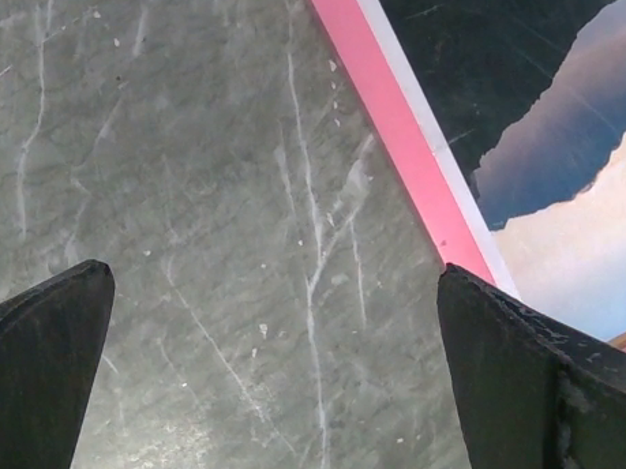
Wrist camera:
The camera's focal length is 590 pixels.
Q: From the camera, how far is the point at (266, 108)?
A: 30.4 centimeters.
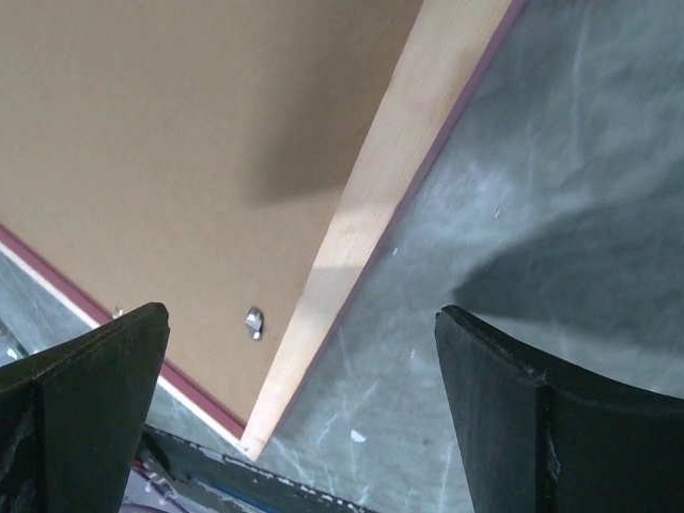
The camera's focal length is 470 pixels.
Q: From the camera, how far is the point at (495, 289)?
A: 14.4 centimeters.
